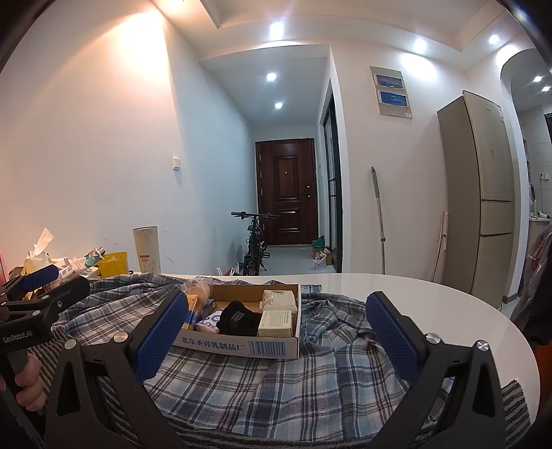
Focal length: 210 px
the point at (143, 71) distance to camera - 0.838m
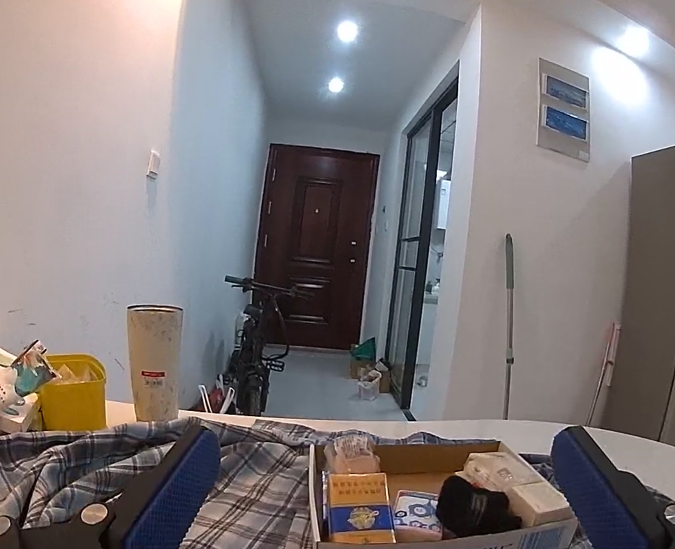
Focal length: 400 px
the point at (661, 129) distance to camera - 1.704m
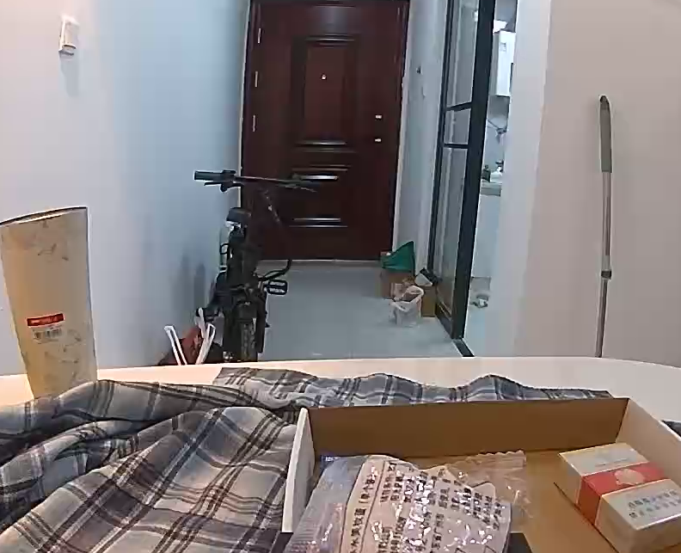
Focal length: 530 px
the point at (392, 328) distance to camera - 2.860m
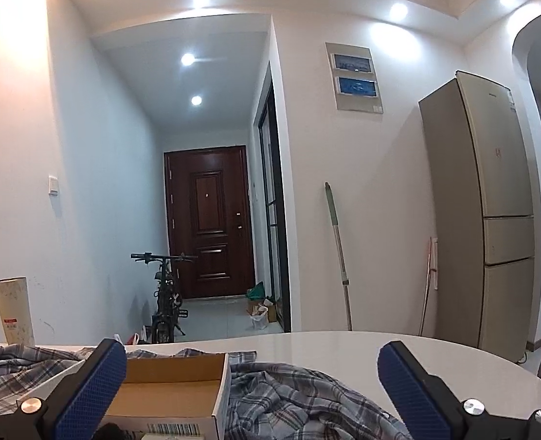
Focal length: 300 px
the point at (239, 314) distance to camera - 3.351m
